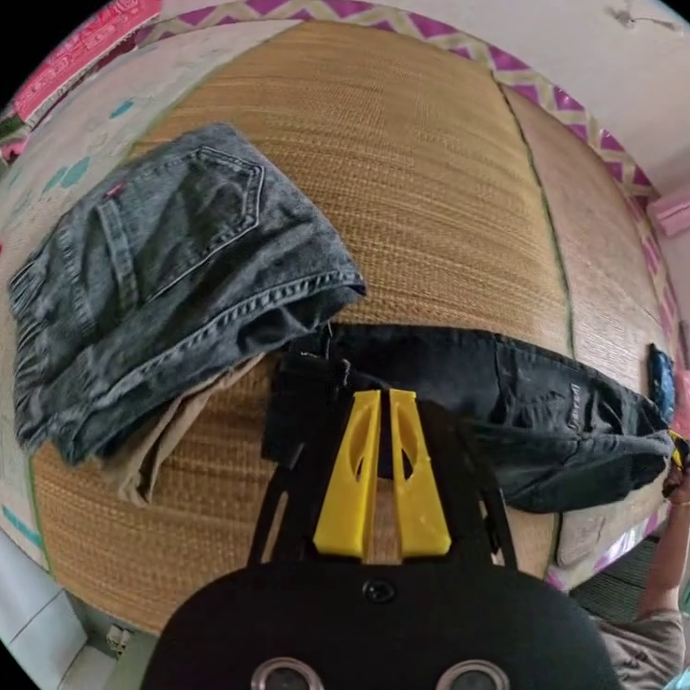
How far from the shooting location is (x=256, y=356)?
322 millimetres

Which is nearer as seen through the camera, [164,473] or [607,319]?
[164,473]

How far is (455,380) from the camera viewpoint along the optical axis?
33.0cm

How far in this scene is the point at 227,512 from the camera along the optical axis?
28.5 centimetres

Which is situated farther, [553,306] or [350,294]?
[553,306]

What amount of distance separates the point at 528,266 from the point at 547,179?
18.86 inches

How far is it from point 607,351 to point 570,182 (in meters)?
0.684

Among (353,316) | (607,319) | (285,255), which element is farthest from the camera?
(607,319)

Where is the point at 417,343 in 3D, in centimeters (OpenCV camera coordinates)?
(9.7, -0.3, 34.8)

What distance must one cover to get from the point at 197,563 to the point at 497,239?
0.769m

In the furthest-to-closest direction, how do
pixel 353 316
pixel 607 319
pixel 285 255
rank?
pixel 607 319 > pixel 353 316 > pixel 285 255

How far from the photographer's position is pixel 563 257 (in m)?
0.511

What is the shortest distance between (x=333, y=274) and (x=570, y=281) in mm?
614

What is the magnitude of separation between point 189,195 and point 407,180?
388mm

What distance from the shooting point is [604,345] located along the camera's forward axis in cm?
47.9

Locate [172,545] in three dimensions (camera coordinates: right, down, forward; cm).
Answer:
(-25.7, 25.8, 25.6)

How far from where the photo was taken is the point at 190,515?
0.276 m

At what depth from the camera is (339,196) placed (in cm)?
42.1

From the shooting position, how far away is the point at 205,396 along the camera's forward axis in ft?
0.998

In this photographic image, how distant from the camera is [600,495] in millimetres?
336

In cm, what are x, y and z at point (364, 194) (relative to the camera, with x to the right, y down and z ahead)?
(2.5, -26.7, 43.1)

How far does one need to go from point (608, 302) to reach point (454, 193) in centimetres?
58.1
